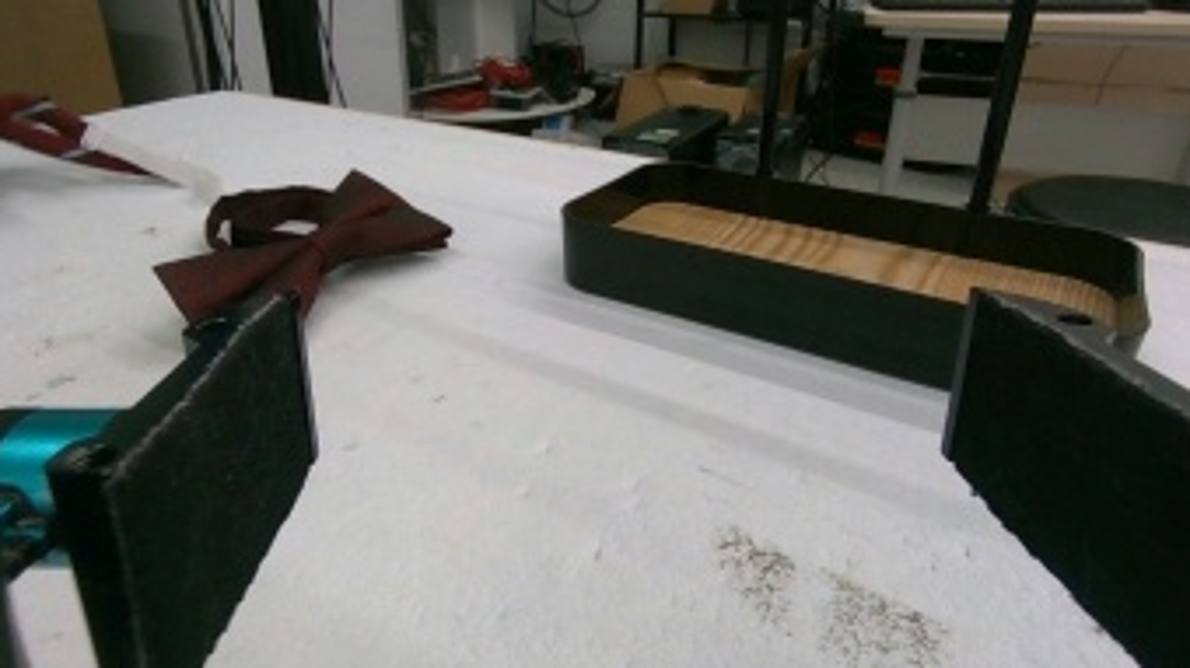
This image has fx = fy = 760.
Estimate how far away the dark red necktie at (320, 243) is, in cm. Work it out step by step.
Physical span ~ 11.4 cm
Opposite edges: (159, 273), (438, 222)
Span in pixels = sqrt((438 - 159)**2 + (273 - 222)**2) = 284 px
Distance = focal length * physical span / span in pixels = 760 * 11.4 / 284 = 30.5 cm
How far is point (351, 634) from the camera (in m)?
0.161
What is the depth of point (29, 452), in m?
0.070
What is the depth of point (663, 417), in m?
0.231
